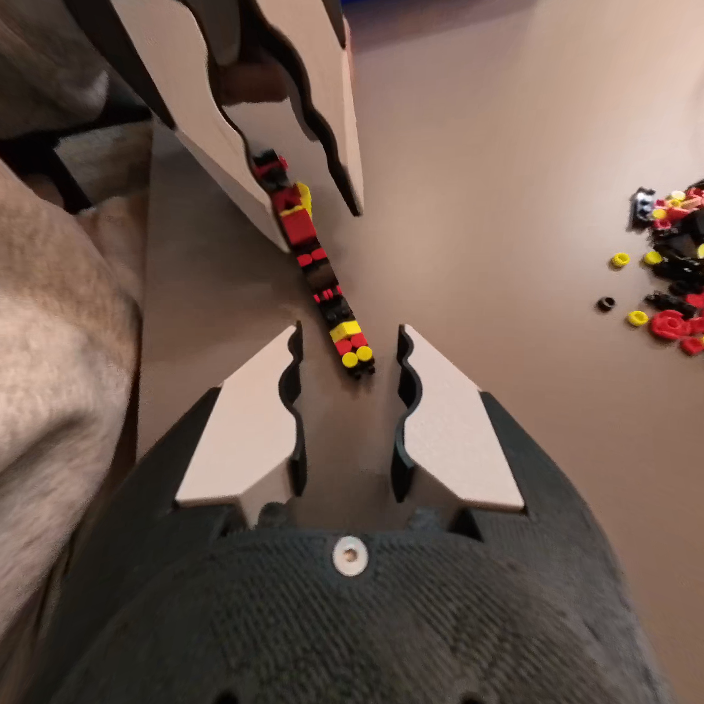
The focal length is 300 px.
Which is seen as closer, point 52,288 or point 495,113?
point 52,288

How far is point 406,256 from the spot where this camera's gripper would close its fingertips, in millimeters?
63

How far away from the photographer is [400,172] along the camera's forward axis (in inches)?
8.09

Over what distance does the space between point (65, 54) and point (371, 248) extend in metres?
0.25

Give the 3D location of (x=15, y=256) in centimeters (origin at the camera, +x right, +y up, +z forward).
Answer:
(-16.3, 4.6, 14.3)

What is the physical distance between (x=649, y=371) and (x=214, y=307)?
23.9 cm

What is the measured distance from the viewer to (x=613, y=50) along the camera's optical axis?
0.766ft

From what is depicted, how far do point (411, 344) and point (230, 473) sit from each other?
0.08m

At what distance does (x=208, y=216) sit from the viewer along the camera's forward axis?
0.663 feet

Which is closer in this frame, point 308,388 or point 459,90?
point 308,388

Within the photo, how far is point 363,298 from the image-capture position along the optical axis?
0.17 metres

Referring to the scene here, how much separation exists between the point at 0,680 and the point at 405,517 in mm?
194

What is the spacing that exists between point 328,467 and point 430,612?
105 millimetres

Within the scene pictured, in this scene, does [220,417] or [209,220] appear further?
[209,220]

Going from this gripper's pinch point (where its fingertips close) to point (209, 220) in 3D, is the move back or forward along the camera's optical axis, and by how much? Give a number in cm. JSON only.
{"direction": "forward", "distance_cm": 4.8}

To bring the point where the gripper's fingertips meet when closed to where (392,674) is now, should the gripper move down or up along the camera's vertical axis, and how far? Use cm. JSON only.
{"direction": "down", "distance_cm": 5.6}

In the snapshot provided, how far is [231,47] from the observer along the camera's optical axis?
0.15 m

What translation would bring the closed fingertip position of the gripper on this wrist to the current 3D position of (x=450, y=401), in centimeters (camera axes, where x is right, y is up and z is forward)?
(2.9, -2.9, -6.5)

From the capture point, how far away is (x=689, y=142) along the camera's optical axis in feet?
0.65

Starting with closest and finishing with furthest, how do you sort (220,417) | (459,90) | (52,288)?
(220,417) < (52,288) < (459,90)

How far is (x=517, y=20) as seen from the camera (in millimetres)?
254

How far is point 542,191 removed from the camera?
7.57 inches

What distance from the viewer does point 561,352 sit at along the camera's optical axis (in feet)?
0.51

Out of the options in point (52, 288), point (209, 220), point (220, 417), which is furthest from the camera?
point (209, 220)

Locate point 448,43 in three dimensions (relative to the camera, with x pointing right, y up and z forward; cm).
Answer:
(8.2, 26.1, 25.0)

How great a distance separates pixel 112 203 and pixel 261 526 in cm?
30.4

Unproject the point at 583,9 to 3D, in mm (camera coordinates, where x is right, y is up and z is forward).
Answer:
(199, 294, 254)
